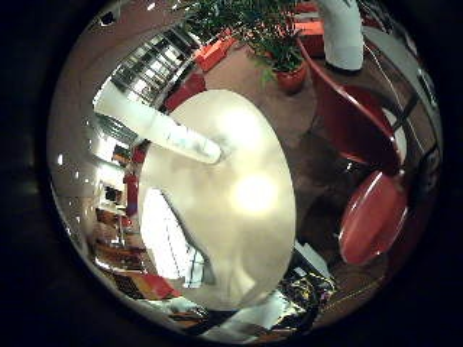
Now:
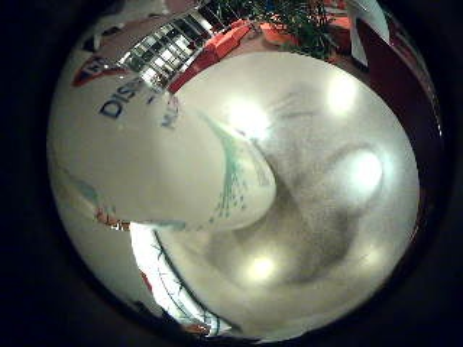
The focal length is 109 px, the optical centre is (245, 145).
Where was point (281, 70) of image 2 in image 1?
[225, 105]
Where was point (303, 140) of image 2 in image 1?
[225, 136]
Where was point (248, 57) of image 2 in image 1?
[215, 93]
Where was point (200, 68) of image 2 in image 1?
[189, 89]
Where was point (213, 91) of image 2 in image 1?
[198, 116]
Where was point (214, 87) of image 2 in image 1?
[199, 113]
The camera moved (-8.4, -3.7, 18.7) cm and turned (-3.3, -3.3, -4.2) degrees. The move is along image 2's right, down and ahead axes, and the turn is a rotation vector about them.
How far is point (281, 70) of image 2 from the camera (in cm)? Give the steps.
In image 1: (225, 105)
Lens distortion: too large to triangulate
Depth ≈ 13.1 cm
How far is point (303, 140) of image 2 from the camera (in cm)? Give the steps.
In image 1: (225, 136)
Lens distortion: small
With the camera's turn undone = (225, 136) rotated by (3.3, 3.3, 4.2) degrees = (232, 129)
Parallax in x = 232 - 303 = -71 px
Pixels from centre = 232 - 245 = -13 px
Depth = (focal length * move right - pixels from centre * move ahead) / parallax = (109 * (-8.4) - (-13) * 18.7) / (-71) = (-915.6 - (-243.1)) / (-71) = -672.5 / (-71) = 9.5 cm
